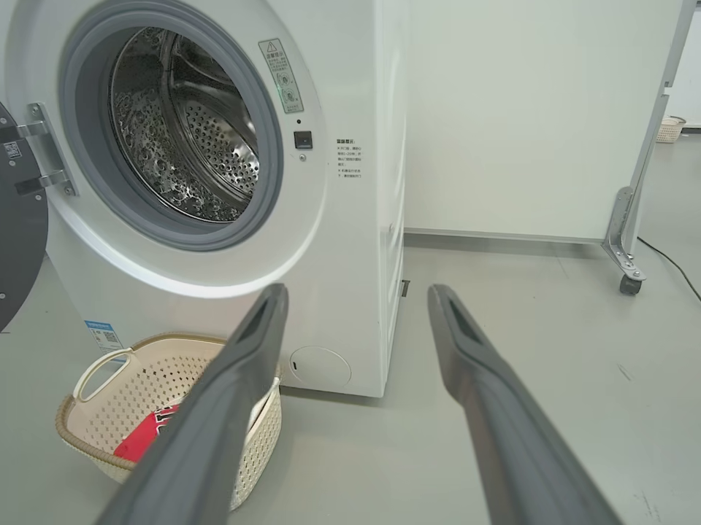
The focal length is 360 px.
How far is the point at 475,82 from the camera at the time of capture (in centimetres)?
94.3

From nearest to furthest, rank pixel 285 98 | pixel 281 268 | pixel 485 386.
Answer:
pixel 485 386
pixel 285 98
pixel 281 268

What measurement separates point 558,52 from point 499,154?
255 mm

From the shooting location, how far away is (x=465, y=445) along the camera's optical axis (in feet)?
1.85

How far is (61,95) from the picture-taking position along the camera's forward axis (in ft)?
1.59

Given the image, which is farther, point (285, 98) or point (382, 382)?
point (382, 382)

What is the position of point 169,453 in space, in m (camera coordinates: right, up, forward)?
(-0.032, -0.033, 0.059)

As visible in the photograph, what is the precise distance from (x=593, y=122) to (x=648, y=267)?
450 millimetres

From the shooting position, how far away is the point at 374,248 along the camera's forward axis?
1.591 ft

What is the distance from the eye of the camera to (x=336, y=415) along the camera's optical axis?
2.076 feet

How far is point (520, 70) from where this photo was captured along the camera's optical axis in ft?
2.99

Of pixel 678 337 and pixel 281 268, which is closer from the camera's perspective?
pixel 281 268

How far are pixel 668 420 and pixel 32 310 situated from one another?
1.54 m

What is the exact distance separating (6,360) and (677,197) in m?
2.36

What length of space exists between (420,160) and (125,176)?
0.76 m

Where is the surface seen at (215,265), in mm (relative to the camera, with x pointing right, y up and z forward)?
(-215, -5, 567)

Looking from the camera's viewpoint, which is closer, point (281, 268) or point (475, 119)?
point (281, 268)

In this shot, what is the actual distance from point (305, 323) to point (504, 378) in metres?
0.51

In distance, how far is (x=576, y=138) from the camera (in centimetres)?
94.6

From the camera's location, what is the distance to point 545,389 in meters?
0.65

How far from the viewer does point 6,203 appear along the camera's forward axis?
0.48 metres

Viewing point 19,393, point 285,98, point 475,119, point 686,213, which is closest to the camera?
point 285,98

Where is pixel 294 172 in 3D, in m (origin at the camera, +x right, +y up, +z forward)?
(-0.073, 0.117, 0.479)
